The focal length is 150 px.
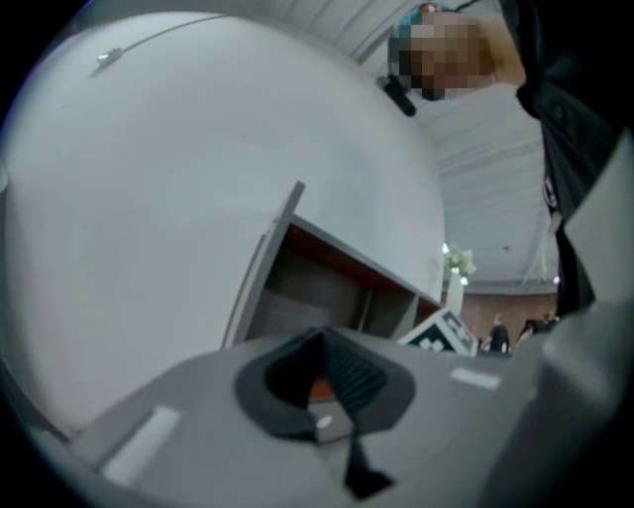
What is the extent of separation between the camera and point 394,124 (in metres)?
0.66

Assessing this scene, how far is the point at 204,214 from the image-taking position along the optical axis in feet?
0.73

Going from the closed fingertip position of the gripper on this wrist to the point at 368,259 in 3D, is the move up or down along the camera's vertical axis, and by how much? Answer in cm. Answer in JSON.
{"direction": "up", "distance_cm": 4.5}

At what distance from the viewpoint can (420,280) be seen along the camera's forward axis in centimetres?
57.0

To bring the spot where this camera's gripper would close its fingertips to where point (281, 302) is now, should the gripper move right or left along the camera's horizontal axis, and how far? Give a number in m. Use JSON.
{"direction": "left", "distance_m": 0.079}

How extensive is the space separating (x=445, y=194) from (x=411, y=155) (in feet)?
5.03

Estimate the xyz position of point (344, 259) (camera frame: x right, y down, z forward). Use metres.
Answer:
(0.040, 0.009, 0.229)

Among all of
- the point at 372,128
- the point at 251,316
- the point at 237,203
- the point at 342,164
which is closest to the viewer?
the point at 251,316

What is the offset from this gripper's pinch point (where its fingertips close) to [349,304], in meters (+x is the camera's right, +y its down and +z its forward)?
(0.069, 0.072, 0.246)

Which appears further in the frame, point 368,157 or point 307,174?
point 368,157

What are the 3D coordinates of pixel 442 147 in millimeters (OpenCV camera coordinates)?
(1286, -1105, 1082)

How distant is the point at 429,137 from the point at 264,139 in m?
1.72

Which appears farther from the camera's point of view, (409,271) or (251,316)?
(409,271)

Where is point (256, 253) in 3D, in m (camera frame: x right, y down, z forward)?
(-0.113, -0.001, 0.259)

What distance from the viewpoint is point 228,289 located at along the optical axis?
0.24 m

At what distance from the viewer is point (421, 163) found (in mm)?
763

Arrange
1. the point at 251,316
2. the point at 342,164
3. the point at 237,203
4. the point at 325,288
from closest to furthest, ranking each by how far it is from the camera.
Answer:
the point at 251,316 → the point at 237,203 → the point at 325,288 → the point at 342,164

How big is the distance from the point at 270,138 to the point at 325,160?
151 mm

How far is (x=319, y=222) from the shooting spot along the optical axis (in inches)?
13.31

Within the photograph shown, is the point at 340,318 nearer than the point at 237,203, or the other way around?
the point at 237,203

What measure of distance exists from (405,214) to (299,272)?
50.3 cm

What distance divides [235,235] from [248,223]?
3.3 cm

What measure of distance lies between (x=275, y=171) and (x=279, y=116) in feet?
0.60

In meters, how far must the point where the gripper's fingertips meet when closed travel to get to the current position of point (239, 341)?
0.09

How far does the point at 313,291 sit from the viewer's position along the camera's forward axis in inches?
12.32

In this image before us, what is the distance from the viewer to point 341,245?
19.5cm

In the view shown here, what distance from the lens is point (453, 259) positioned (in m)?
0.59
